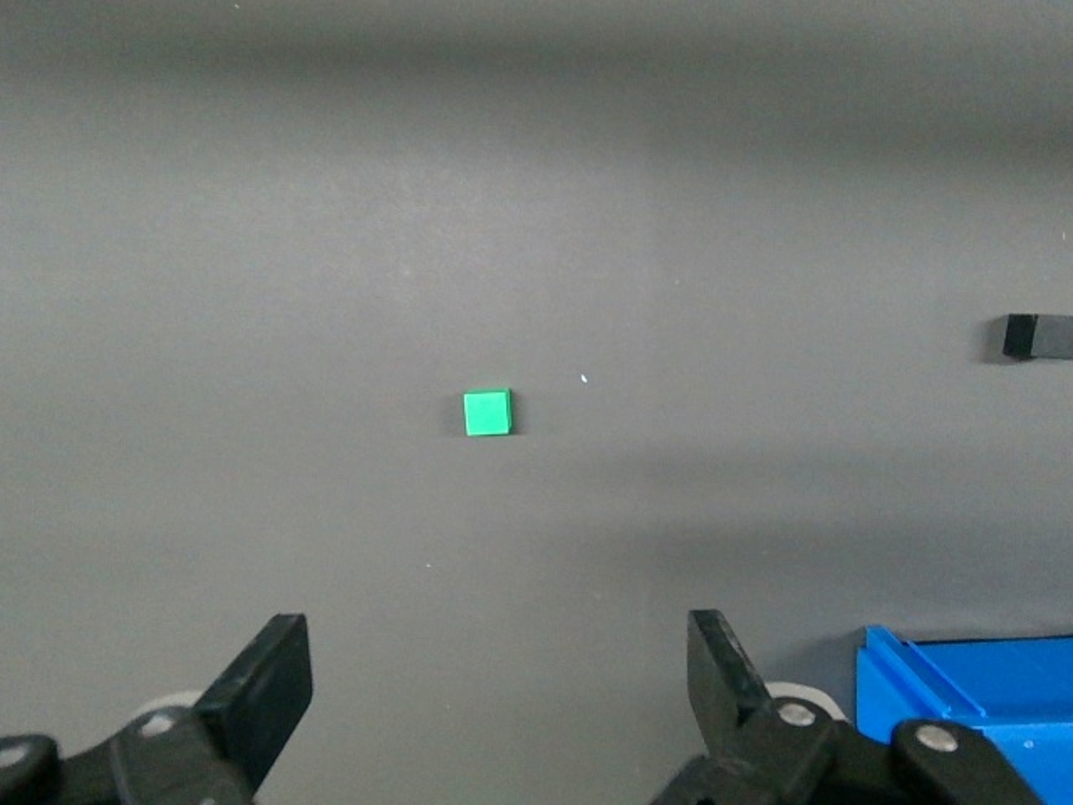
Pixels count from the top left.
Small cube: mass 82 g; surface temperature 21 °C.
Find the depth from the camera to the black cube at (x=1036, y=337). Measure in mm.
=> Approx. 538mm
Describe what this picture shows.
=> Two black gripper fingers reach in from the bottom edge over a plain grey surface holding a small green cube, a dark block at the right edge and part of a blue container in the lower right.
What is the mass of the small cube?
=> 82 g
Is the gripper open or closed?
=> The gripper is open, with its two fingers wide apart.
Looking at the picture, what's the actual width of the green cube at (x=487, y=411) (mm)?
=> Approx. 43mm
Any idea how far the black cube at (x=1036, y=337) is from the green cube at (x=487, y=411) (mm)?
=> Approx. 465mm
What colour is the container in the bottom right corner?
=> Bright blue
